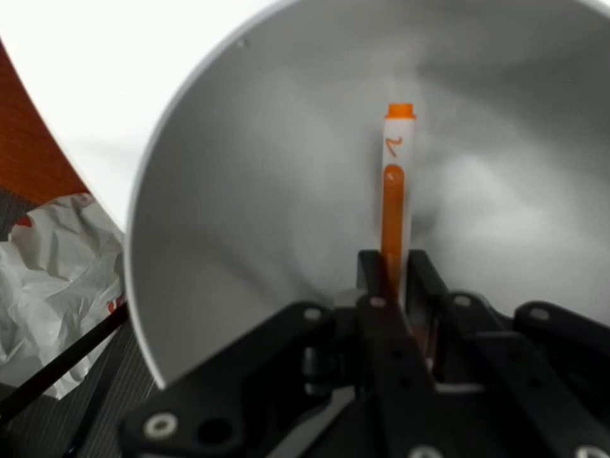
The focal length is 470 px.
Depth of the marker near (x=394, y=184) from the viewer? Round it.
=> 6 in
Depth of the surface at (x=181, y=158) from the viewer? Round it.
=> 5 in
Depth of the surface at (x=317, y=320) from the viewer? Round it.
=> 5 in
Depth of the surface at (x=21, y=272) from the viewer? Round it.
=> 29 in
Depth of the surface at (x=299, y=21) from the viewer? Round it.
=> 5 in
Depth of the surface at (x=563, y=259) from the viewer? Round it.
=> 7 in
